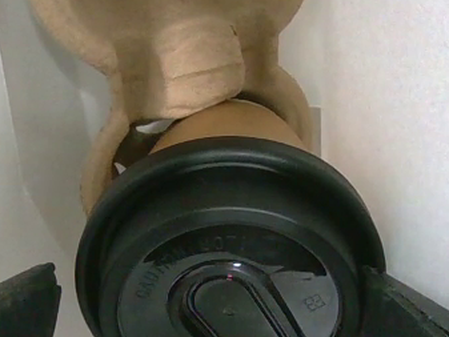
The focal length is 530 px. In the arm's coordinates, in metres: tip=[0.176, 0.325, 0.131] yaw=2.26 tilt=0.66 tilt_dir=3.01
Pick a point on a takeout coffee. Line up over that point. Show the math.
Takeout coffee: at (225, 297)
Going straight down, the gripper lands at: (203, 279)
Offset right in the picture ≈ -0.003 m
Offset up in the picture ≈ 0.005 m, ignoring height (the point only appears below the landing spot because of the viewpoint)
Picture right, in the arm's axes = (cos(yaw), sin(yaw)) = (cos(2.26), sin(2.26)) = (-0.636, 0.772)
Picture up, in the arm's axes = (-sin(yaw), cos(yaw)) = (-0.772, -0.636)
Move = offset right · picture right + offset up · picture up = -0.003 · (-0.636, 0.772) + 0.005 · (-0.772, -0.636) = (-0.002, -0.005) m
New position = tip + move = (0.176, 0.325) + (-0.002, -0.005) = (0.174, 0.320) m
Length of the move = √((-0.002)² + (-0.005)²) = 0.005 m
Lined up before the move (within 0.02 m)? 0.005 < 0.02, so yes
